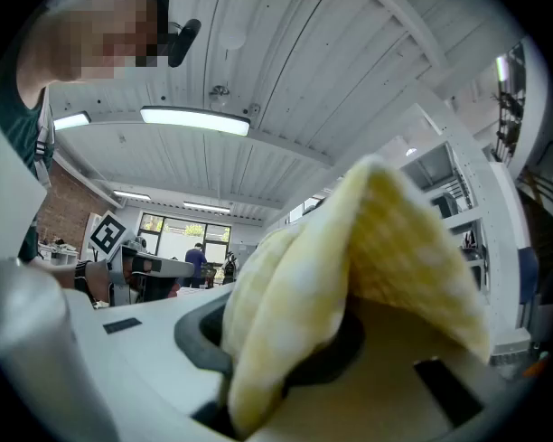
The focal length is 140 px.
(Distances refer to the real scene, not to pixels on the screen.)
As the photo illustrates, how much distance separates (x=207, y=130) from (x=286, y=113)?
40.09 inches

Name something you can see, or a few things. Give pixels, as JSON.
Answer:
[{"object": "cloth", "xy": [345, 258]}]

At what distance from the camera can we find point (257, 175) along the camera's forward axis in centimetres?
267.2

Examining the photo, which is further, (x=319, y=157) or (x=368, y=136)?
(x=319, y=157)

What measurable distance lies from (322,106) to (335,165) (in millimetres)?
953

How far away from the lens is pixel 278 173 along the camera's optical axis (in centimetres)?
258.5

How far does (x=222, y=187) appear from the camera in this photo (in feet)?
10.197

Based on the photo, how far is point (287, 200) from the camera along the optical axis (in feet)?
11.908

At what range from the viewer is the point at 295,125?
1.533 meters

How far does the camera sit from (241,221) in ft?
16.239

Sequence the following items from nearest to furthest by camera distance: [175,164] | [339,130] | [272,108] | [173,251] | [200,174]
[272,108] < [339,130] < [175,164] < [200,174] < [173,251]

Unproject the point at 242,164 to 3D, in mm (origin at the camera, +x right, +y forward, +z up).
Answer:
(-623, 2335, 1048)

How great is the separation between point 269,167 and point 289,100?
1289 millimetres

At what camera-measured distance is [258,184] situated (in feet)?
9.842

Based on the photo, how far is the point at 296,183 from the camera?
2.869 m

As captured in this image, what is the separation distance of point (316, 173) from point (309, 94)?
55.64 inches

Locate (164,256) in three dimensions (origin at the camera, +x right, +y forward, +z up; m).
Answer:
(-3.931, 3.927, -1.287)

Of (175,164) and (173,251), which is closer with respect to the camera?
(175,164)
